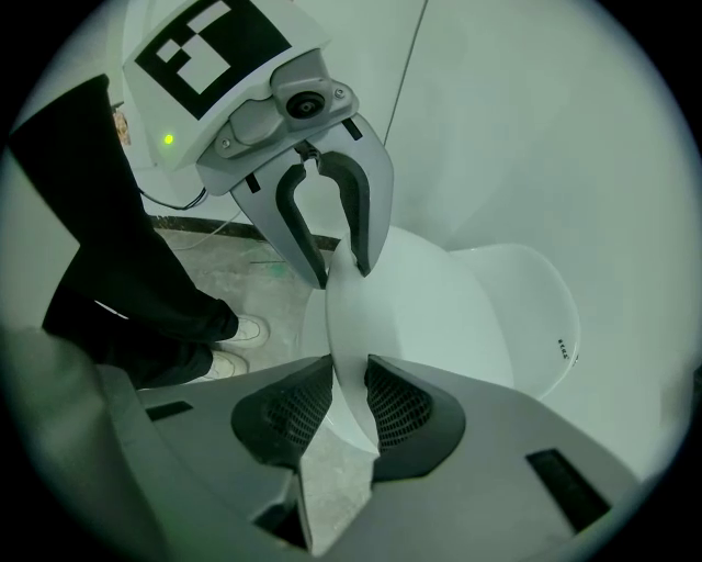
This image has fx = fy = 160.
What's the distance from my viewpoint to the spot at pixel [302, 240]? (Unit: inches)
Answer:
Approximately 4.4 inches
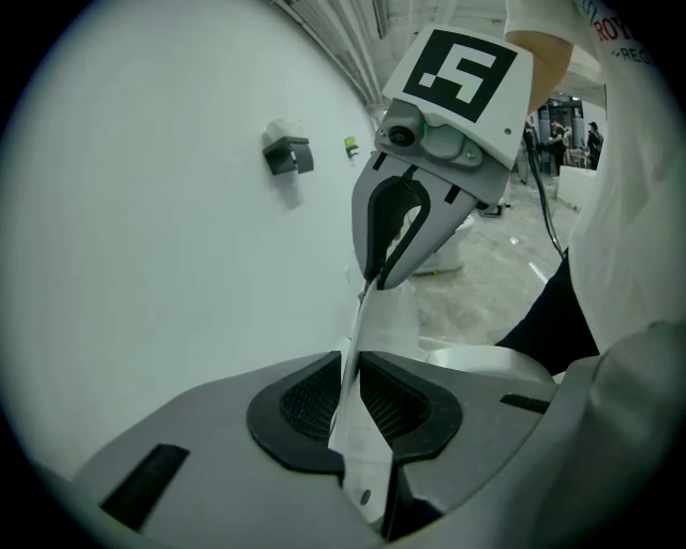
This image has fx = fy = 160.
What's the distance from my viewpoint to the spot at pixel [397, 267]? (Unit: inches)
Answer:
Approximately 4.8 inches
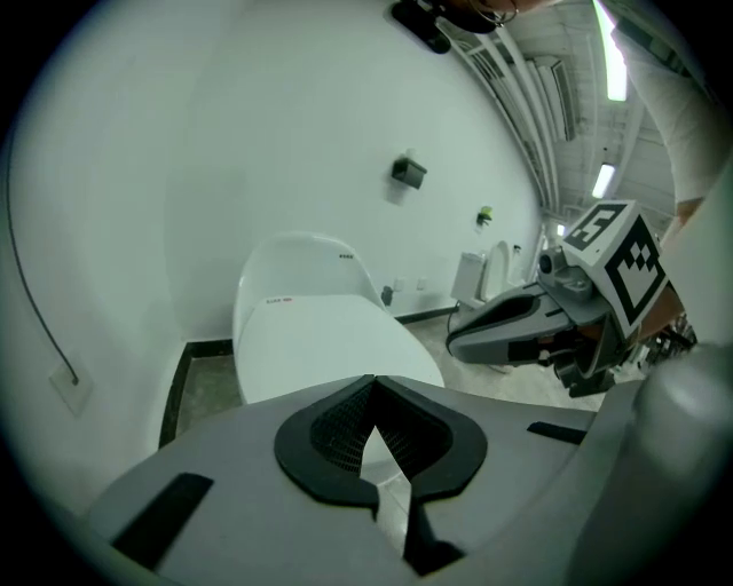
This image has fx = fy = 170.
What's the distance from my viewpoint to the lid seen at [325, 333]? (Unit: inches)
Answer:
Approximately 14.1 inches
